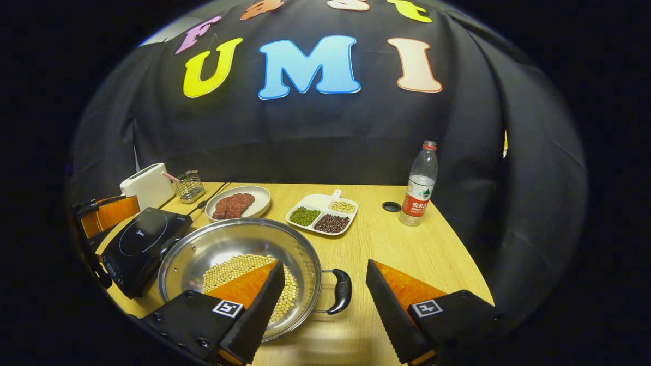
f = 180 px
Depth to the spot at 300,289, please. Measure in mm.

220

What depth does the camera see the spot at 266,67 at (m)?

0.483

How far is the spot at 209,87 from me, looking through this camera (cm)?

51.0

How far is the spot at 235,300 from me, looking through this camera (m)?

0.070

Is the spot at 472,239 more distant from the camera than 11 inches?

Yes.

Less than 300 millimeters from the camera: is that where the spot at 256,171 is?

No.

